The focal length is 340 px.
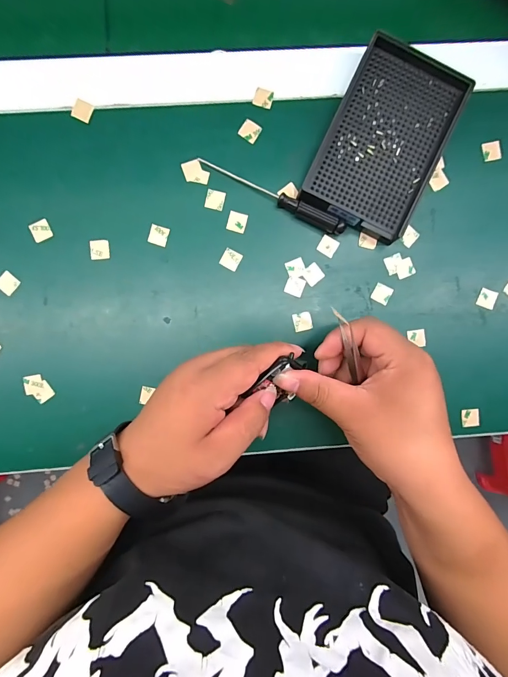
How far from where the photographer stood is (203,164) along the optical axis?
284 mm

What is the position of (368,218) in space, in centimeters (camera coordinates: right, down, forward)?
(9.4, -9.9, 27.9)

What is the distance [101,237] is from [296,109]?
0.197 metres

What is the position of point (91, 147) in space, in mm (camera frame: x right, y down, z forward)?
(-136, -160, 284)

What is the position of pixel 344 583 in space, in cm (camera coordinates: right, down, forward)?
(6.4, 17.3, 24.0)

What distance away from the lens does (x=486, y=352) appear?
0.301m

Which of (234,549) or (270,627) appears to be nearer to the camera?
(270,627)

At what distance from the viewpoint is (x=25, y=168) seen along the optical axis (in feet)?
0.916

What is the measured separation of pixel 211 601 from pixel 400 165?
0.347 meters

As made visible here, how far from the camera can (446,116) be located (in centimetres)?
27.6

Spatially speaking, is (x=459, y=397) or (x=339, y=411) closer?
(x=339, y=411)

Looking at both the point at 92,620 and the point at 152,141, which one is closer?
the point at 92,620

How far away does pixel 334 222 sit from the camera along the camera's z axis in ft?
0.911

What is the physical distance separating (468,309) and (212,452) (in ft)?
0.824

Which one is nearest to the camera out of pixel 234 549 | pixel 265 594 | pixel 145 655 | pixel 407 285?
pixel 145 655

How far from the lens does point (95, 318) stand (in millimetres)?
287

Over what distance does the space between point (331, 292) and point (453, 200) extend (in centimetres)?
13.2

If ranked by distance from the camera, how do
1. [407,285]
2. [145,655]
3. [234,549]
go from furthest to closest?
[407,285], [234,549], [145,655]

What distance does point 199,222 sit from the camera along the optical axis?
28.7 centimetres

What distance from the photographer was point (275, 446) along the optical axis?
291 millimetres

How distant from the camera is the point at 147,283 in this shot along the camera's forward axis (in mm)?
288

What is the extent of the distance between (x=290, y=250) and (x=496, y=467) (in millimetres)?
1060

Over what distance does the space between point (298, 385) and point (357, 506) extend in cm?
18.9
